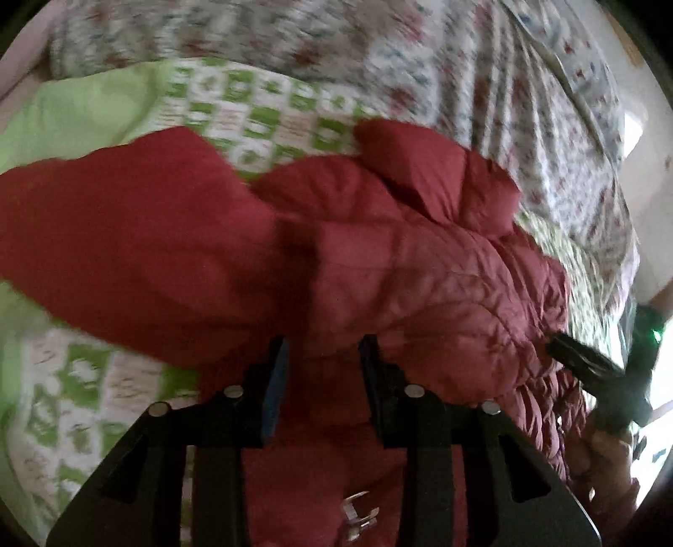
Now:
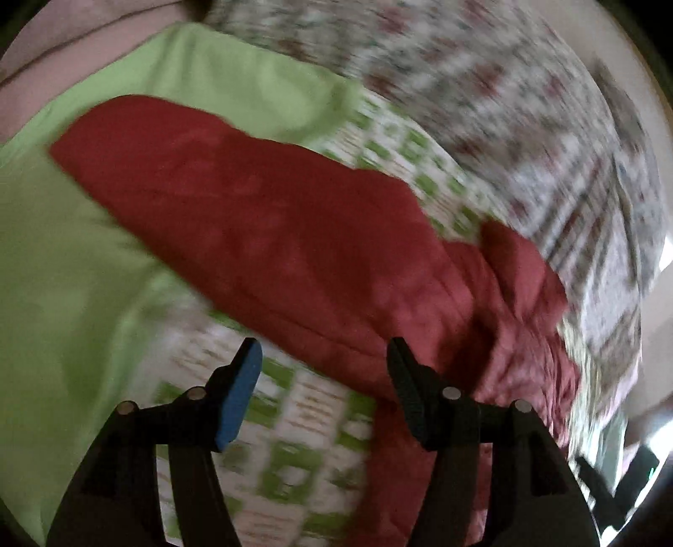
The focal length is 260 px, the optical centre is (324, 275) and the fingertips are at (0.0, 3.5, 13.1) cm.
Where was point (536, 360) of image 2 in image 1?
[458, 270]
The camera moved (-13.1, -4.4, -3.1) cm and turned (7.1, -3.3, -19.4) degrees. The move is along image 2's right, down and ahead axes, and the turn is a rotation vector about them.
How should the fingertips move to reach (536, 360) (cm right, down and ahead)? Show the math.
In image 1: (458, 270)
Lens distortion: too large to triangulate
Estimated depth ≈ 19.3 cm
Right of the camera ≈ 22.3 cm
Down from the camera ≈ 9.0 cm
Offset = (right, down, depth) − fingertips = (22.3, 9.0, 19.3) − (0.0, 3.5, 13.1) = (22.3, 5.5, 6.2) cm
Between the fingers? no
